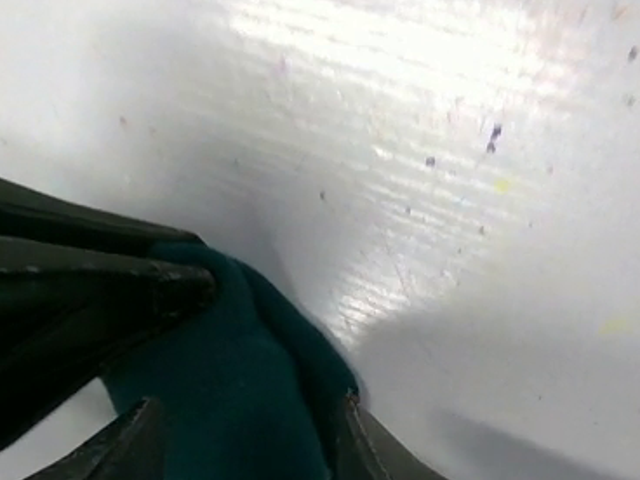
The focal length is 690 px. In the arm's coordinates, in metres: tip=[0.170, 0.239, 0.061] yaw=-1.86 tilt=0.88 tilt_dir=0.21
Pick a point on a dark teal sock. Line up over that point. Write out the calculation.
Dark teal sock: at (251, 381)
Going straight down, the gripper lands at: (336, 383)
Gap right in the image ≈ -0.014 m
Gap up in the image ≈ 0.003 m
Image right, in the arm's axes = (cos(yaw), sin(yaw)) = (cos(-1.86), sin(-1.86)) = (-0.285, -0.958)
Image up, in the arm's axes = (-sin(yaw), cos(yaw)) = (0.958, -0.285)
Move = gap right * image right + gap up * image up = -0.014 * (-0.285, -0.958) + 0.003 * (0.958, -0.285) = (0.007, 0.013) m
Target = tip + move = (0.170, 0.239) + (0.007, 0.013) = (0.177, 0.252) m
Distance to move = sqrt(0.007^2 + 0.013^2) = 0.015 m
Lined up already (within 0.02 m)? 0.015 < 0.02, so yes
